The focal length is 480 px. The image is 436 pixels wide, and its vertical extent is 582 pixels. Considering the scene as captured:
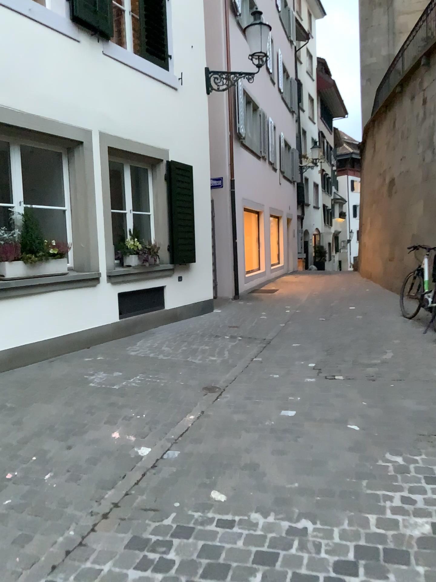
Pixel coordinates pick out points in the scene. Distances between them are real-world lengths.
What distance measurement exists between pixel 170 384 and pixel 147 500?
74.1 inches

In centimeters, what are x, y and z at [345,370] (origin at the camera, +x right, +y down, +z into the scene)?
(119, 79, 445)

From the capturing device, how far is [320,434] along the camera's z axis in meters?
3.09

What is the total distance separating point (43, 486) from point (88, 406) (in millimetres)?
1133

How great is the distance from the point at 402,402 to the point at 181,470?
5.75 ft

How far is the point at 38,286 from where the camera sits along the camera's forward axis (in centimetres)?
495

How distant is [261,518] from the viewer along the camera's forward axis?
2.22m

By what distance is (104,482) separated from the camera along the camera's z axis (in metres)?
2.65

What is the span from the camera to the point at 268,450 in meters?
2.93

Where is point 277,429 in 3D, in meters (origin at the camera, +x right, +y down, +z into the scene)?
(0.40, 0.97, 3.23)

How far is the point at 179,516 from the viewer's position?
230 centimetres

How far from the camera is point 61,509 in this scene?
7.87 ft

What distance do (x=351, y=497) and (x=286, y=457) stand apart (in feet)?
1.81

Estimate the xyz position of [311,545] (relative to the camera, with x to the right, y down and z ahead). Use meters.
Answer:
(0.39, 1.08, 1.99)

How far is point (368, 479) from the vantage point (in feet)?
8.14

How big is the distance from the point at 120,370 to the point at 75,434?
57.3 inches

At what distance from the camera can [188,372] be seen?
4.67 meters
